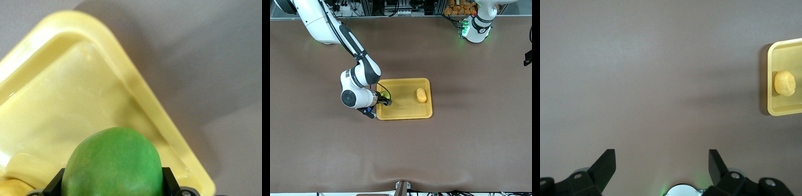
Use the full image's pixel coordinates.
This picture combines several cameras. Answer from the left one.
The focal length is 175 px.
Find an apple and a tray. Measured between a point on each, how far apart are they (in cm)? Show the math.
Apple: at (113, 173), depth ≈ 11.3 cm
Tray: at (171, 134), depth ≈ 15.7 cm
Offset across the image ≈ 5.2 cm
Depth offset = 15.7 − 11.3 = 4.4 cm
Distance = √(offset across the image² + depth offset²) = √(5.2² + 4.4²) = 6.8 cm
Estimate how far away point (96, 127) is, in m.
0.21
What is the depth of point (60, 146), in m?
0.23
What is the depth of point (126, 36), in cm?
15.0
